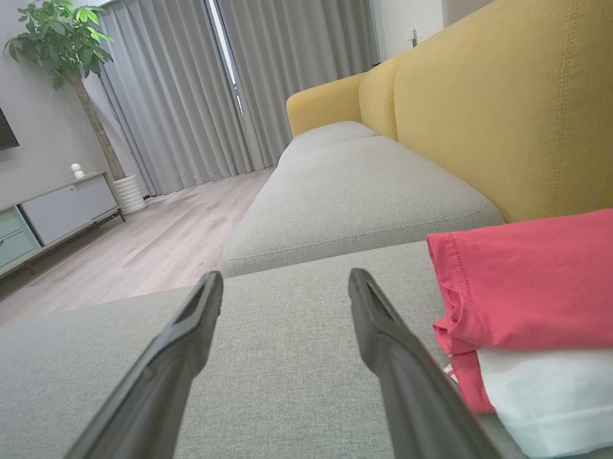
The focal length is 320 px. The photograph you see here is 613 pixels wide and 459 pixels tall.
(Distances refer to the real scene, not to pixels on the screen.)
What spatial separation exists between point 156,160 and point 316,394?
4.063m

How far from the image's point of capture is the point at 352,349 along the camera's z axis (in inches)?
9.72

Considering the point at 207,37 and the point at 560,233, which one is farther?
the point at 207,37

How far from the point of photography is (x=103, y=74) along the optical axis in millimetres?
3398

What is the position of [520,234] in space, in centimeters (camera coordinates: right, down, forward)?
(15.1, 0.4, 23.3)

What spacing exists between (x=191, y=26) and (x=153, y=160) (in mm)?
1492

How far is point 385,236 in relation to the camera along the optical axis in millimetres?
569

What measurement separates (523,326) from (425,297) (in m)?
0.112

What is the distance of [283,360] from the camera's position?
0.819ft

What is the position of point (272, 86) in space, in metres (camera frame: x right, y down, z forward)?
(-0.367, -1.504, 3.410)

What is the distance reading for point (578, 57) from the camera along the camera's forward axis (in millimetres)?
438

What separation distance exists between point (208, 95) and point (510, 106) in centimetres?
346.4

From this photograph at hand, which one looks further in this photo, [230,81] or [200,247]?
[230,81]

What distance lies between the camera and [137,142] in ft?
11.981

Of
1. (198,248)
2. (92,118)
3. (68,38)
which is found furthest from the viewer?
(92,118)

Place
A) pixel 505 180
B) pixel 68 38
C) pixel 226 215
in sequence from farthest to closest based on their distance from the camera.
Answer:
1. pixel 68 38
2. pixel 226 215
3. pixel 505 180

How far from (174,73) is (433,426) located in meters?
4.020

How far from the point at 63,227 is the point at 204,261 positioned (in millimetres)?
1443

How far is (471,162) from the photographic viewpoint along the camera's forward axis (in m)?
0.726

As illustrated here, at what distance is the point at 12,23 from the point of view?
8.036 ft

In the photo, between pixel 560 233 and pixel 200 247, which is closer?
pixel 560 233

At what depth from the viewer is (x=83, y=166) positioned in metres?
2.900

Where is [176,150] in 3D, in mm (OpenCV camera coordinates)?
(-1535, -930, 3678)
